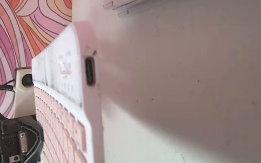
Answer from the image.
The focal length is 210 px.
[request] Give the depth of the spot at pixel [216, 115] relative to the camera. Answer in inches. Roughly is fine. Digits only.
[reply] 7
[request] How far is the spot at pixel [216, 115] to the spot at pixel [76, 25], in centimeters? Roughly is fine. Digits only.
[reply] 13
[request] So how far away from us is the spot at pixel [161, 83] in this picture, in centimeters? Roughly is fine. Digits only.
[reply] 24
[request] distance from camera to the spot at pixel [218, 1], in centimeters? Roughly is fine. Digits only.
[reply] 17
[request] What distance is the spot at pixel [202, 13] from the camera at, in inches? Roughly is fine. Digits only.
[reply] 7
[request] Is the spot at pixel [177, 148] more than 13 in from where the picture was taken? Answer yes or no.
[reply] no
